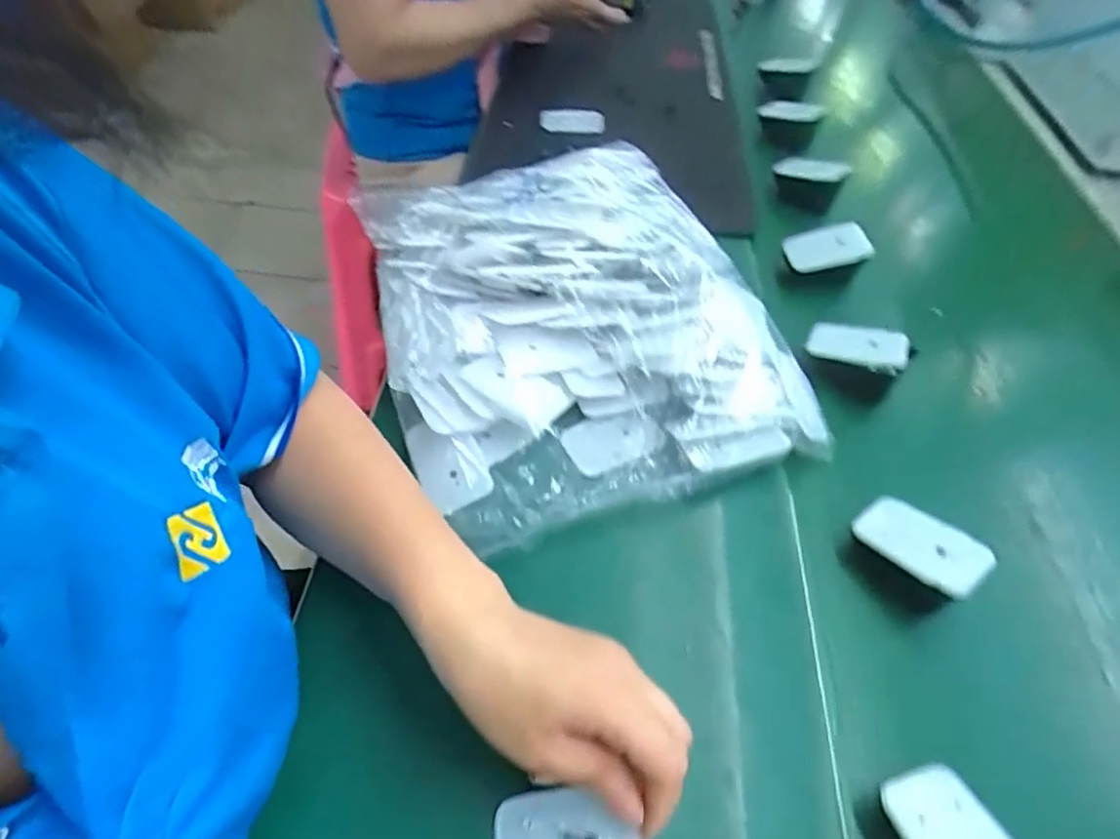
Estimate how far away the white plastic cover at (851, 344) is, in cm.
46.7
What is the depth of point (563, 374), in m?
0.407
